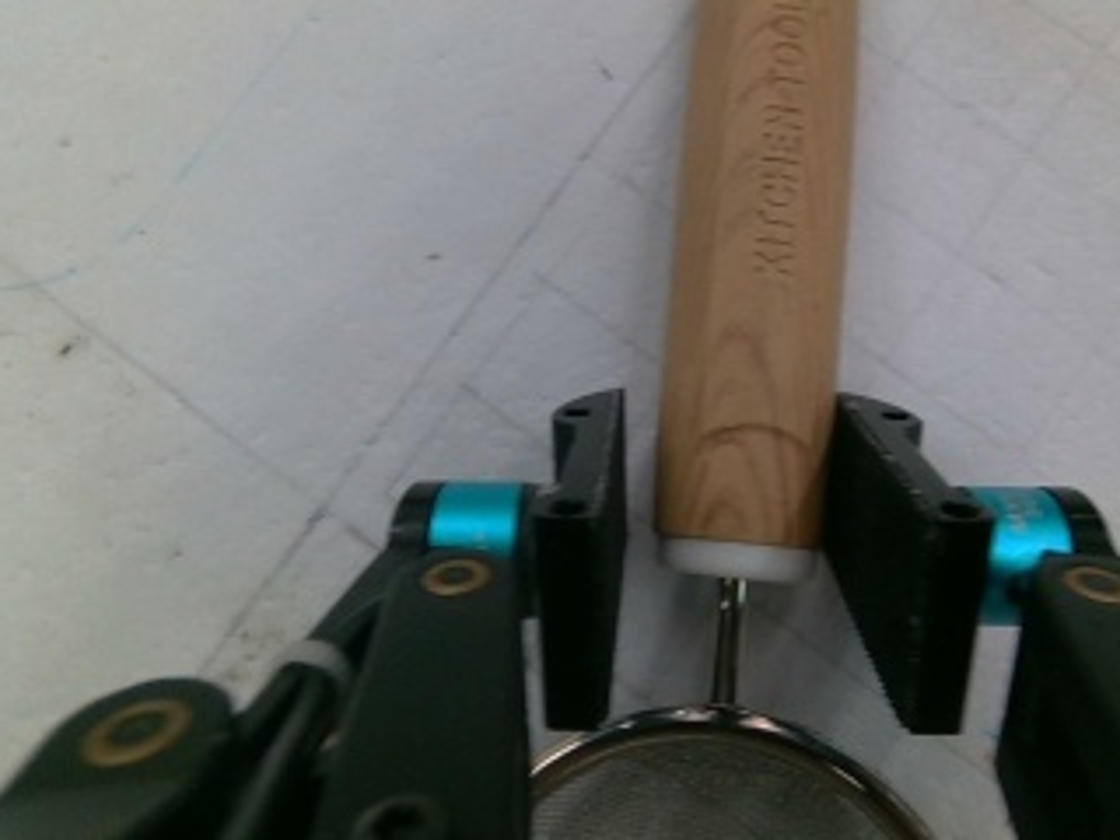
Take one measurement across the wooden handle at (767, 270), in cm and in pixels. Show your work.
Real span ≈ 2.2 cm
Edges: (678, 264), (842, 276)
Span in the image = √((842 - 678)² + (276 - 264)²) = 164 px
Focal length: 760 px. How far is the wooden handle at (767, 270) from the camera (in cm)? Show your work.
Depth = focal length · real span / span in the image = 760 · 2.2 / 164 = 10.2 cm
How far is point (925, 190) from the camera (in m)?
0.114
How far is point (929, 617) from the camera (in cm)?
7.1
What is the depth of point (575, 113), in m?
0.116
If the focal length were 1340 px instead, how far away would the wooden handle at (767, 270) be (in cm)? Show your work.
Depth = focal length · real span / span in the image = 1340 · 2.2 / 164 = 18.0 cm
